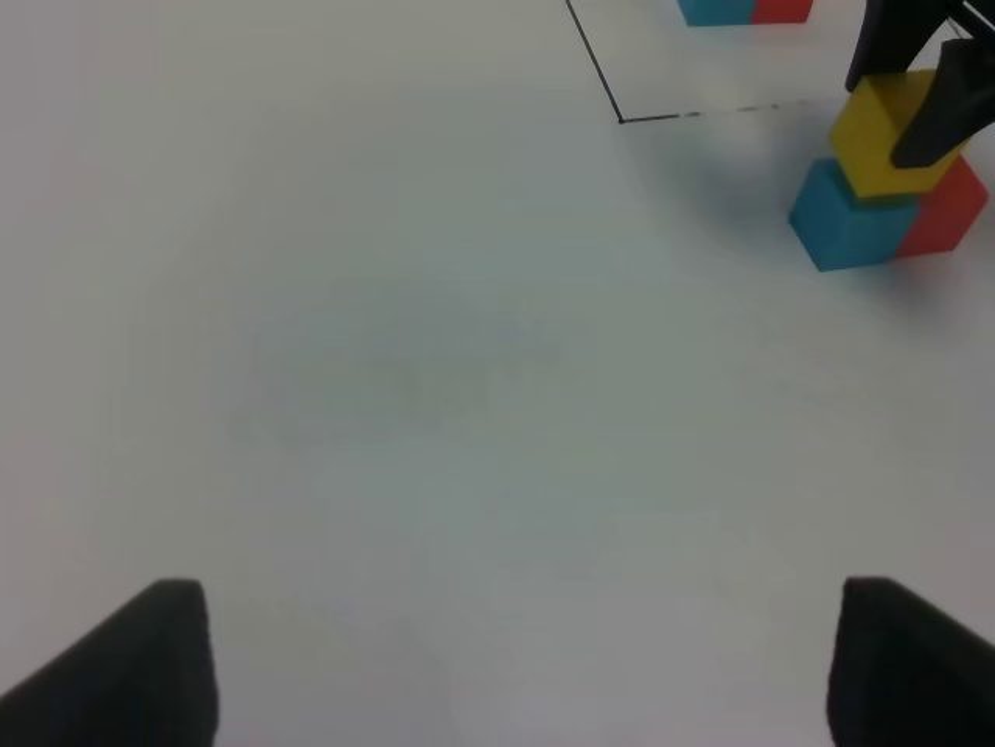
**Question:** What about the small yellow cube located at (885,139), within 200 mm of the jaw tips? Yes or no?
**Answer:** No.

